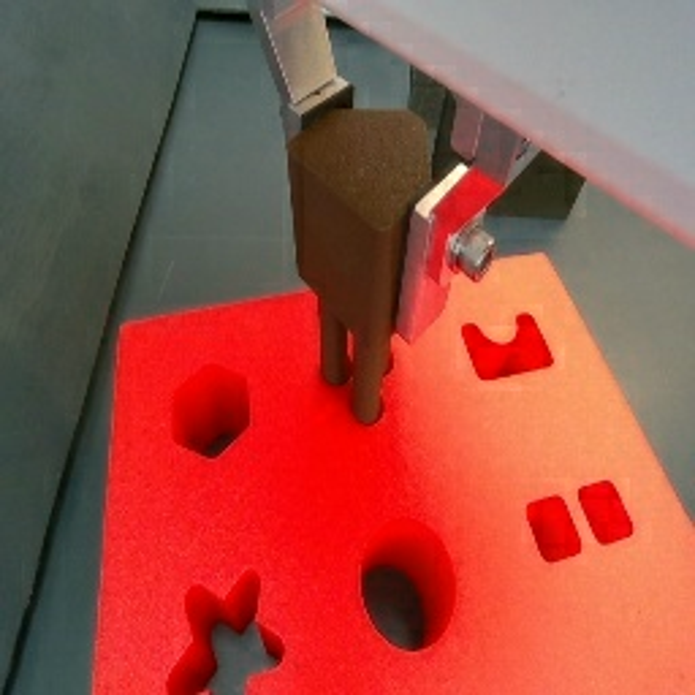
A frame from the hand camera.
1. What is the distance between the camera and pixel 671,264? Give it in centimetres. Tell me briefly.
The distance between the lens and pixel 671,264 is 32.2 cm.
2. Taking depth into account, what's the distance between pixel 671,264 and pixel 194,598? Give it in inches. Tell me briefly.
Pixel 671,264 and pixel 194,598 sit about 14.6 in from each other.
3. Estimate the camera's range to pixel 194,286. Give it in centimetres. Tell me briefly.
From the lens, pixel 194,286 is about 27.4 cm away.
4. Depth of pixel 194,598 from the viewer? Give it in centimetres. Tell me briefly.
Pixel 194,598 is at a depth of 15.0 cm.
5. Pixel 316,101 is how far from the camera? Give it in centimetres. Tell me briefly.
From the viewpoint of this photo, pixel 316,101 is 12.9 cm away.
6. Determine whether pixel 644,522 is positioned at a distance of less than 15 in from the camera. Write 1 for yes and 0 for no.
1
